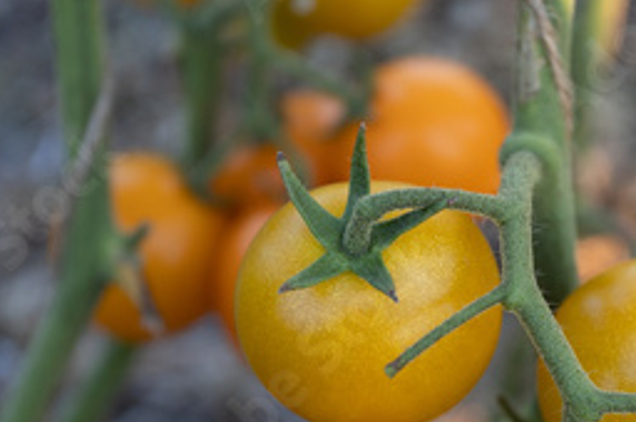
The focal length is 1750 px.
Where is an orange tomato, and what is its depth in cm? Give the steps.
Location: (160, 246)
Opposite edges: (157, 155), (165, 333)
Size in the image = √((165 - 157)² + (333 - 155)²) = 178 px
True size ≈ 3.1 cm
Depth = focal length · true size / size in the image = 1750 · 3.1 / 178 = 30.5 cm
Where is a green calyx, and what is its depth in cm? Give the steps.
Location: (336, 229)
Opposite edges: (281, 155), (393, 299)
Size in the image = √((393 - 281)² + (299 - 155)²) = 182 px
True size ≈ 2.0 cm
Depth = focal length · true size / size in the image = 1750 · 2.0 / 182 = 19.2 cm
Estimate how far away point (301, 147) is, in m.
0.300
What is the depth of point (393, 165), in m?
0.283
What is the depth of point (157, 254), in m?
0.301
